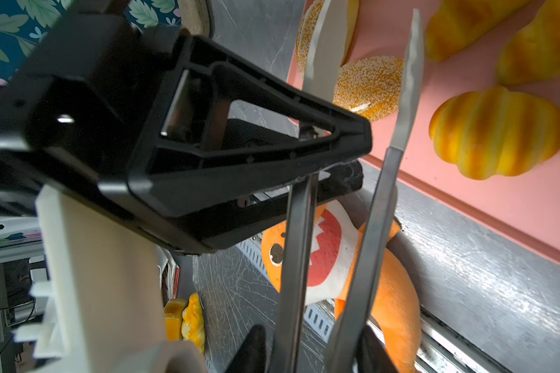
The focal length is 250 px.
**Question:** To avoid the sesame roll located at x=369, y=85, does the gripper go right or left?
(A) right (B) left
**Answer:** B

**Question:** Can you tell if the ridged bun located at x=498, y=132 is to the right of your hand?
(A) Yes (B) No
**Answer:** A

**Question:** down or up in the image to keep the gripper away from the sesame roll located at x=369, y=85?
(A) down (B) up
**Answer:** A

